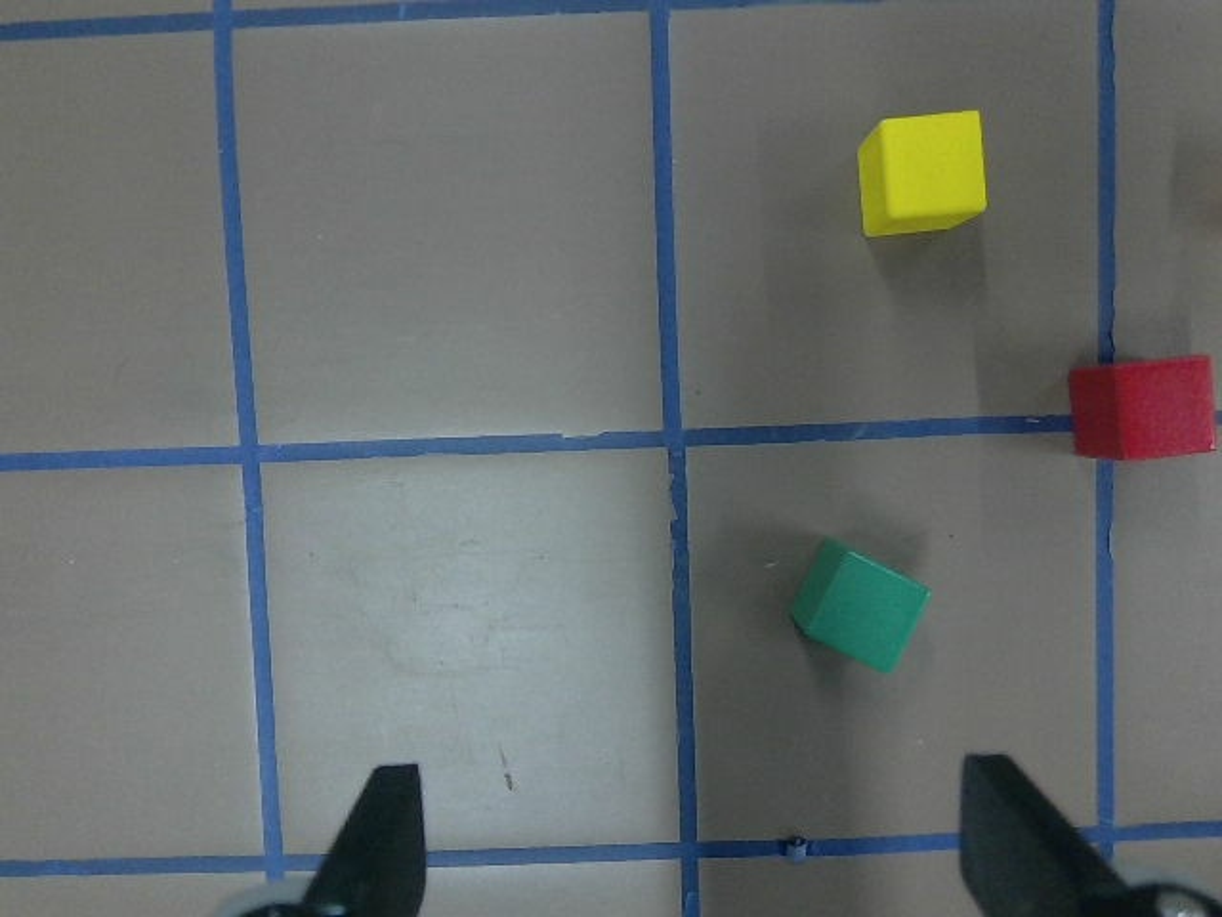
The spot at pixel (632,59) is 0.0 cm above the tabletop.
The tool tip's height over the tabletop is 34.0 cm.
